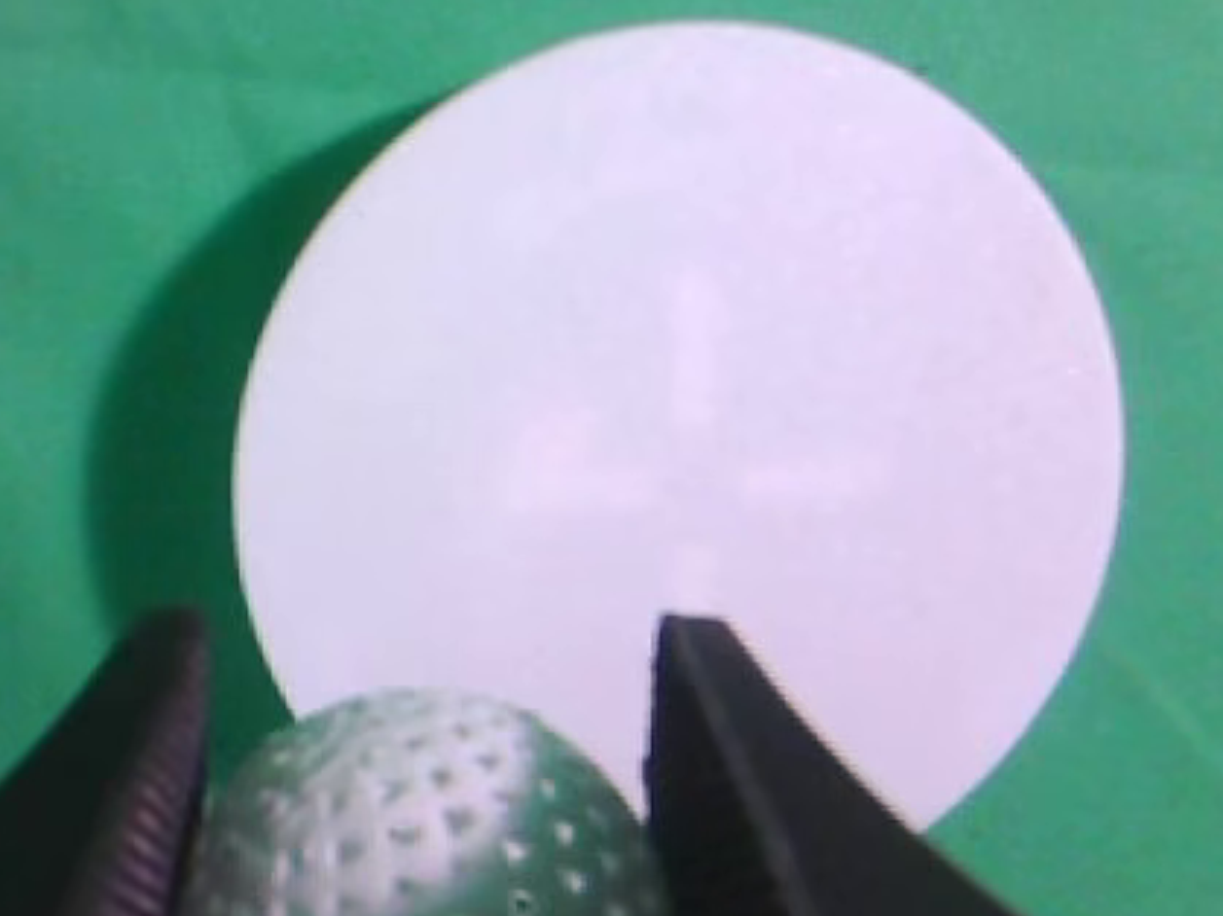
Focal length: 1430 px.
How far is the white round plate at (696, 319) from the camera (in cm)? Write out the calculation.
True span ≈ 12.5 cm
Opposite edges: (281, 296), (1112, 530)
Span in pixels = √((1112 − 281)² + (530 − 296)²) = 863 px
Depth = focal length × true span ÷ span in pixels = 1430 × 12.5 ÷ 863 = 20.7 cm
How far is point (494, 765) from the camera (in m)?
0.109
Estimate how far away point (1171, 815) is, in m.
0.212
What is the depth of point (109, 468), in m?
0.216
